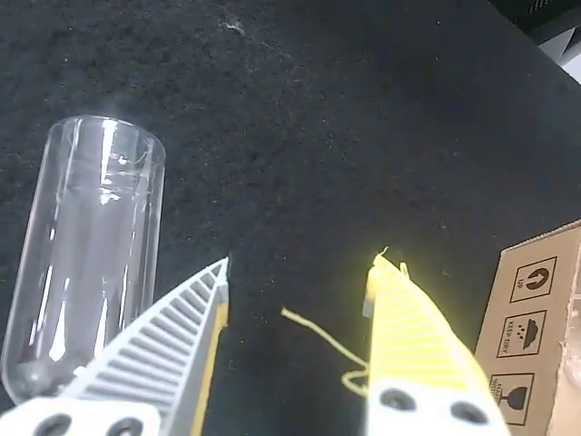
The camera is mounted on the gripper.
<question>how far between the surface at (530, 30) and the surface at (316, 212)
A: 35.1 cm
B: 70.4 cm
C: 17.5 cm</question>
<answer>A: 35.1 cm</answer>
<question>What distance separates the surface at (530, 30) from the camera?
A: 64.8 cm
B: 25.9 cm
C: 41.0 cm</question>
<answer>C: 41.0 cm</answer>
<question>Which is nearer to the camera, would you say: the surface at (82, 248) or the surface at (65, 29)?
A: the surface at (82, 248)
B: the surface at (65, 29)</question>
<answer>A: the surface at (82, 248)</answer>
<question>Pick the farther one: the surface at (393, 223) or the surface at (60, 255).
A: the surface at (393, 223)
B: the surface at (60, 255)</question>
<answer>A: the surface at (393, 223)</answer>
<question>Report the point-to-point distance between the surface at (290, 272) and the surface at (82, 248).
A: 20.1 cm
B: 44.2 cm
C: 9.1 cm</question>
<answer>C: 9.1 cm</answer>
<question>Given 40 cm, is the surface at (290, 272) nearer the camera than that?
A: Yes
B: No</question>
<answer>A: Yes</answer>
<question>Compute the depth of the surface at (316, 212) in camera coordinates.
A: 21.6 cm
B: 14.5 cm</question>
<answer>A: 21.6 cm</answer>
